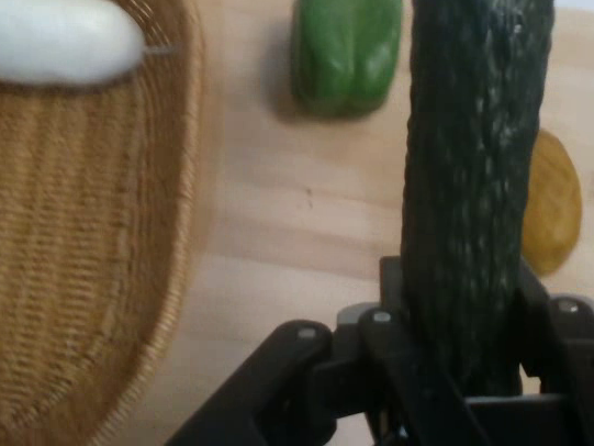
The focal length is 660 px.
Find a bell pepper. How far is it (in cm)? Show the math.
Position in the image: (346, 36)
Opposite edges: (292, 39), (398, 46)
Size in pixels = √((398 - 292)² + (46 - 39)²) = 106 px
True size ≈ 6.2 cm
Depth = focal length · true size / size in pixels = 660 · 6.2 / 106 = 38.6 cm
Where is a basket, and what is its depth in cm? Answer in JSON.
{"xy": [87, 171], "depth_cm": 39.7}
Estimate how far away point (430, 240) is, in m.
0.14
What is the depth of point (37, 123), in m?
0.41
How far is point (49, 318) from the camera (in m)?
0.37
